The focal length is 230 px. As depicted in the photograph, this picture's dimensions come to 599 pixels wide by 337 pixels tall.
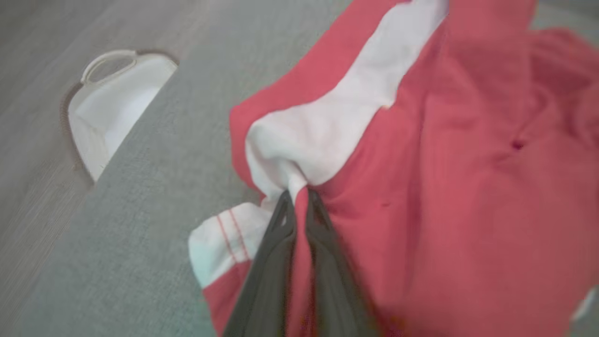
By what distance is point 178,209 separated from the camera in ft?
0.433

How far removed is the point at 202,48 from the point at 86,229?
15.0cm

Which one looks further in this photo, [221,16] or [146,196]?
[221,16]

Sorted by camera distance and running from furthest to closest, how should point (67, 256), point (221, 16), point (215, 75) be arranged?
point (221, 16) > point (215, 75) > point (67, 256)

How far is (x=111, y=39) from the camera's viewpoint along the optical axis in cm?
66.7

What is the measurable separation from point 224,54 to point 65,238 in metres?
0.160

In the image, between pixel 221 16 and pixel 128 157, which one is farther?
pixel 221 16

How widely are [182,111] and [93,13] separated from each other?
954mm

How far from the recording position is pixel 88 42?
2.153 feet

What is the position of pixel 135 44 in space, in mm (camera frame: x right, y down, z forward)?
(-493, -405, 662)

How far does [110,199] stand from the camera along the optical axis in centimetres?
13.4

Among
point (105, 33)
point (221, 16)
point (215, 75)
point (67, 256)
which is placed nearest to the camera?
point (67, 256)

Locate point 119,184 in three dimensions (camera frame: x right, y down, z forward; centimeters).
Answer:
(-11.1, 0.3, 13.7)

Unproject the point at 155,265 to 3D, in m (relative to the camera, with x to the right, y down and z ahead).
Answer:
(-0.077, 0.046, 0.120)

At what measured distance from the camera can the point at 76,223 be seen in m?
0.129

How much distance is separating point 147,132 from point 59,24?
983mm

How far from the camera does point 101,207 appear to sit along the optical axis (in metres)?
0.132

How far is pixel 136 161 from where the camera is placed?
14.3 centimetres

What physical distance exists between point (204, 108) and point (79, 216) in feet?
0.327

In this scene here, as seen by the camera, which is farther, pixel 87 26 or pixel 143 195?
pixel 87 26

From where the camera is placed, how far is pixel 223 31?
0.616 ft

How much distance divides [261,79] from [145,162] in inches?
3.75

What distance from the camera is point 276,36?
0.181 meters
